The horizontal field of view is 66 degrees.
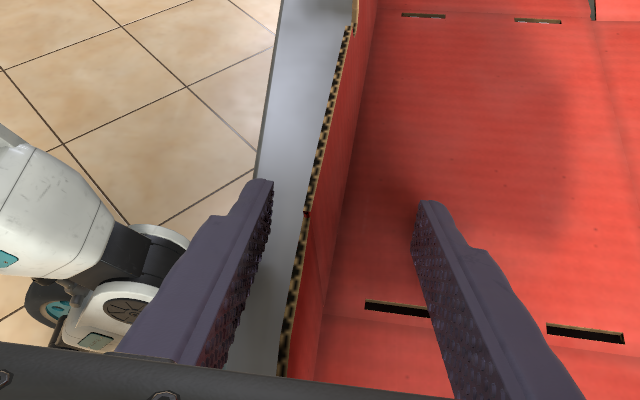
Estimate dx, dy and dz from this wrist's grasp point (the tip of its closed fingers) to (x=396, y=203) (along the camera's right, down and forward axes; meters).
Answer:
(0.026, -0.005, 0.020)

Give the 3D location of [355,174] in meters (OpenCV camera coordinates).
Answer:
(0.017, -0.013, 0.240)

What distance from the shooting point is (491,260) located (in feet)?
0.503

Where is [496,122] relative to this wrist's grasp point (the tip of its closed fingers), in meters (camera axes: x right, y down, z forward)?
(0.082, -0.047, 0.047)

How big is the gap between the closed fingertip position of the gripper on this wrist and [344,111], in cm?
4.4

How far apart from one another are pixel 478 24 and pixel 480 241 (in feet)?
0.526

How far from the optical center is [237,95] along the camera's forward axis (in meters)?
1.515

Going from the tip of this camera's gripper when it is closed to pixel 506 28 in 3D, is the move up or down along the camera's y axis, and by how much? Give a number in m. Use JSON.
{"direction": "up", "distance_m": 0.113}

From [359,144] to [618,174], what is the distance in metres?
0.123

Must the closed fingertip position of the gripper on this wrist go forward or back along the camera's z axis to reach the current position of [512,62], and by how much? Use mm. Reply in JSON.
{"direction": "forward", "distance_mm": 74}

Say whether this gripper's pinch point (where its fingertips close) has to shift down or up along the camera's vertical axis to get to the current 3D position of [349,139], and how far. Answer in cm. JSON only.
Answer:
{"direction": "up", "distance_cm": 3.5}

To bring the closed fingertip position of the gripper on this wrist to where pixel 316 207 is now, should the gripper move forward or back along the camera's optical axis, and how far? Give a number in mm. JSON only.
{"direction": "back", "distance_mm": 53}

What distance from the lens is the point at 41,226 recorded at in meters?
0.540

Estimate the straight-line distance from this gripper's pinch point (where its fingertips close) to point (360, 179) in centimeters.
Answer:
3.5

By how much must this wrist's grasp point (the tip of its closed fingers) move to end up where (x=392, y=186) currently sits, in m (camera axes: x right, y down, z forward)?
(0.025, -0.013, 0.026)

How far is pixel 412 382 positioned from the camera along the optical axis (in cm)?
17.9

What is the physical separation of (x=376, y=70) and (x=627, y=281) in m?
0.167

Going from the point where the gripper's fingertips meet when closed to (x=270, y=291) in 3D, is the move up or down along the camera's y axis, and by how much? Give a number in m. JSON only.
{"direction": "down", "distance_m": 0.032}

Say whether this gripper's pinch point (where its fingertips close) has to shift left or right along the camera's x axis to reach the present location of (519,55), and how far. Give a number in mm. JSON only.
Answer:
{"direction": "right", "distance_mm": 107}

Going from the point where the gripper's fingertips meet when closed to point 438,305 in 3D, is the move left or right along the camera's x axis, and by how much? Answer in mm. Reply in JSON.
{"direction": "right", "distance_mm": 28}
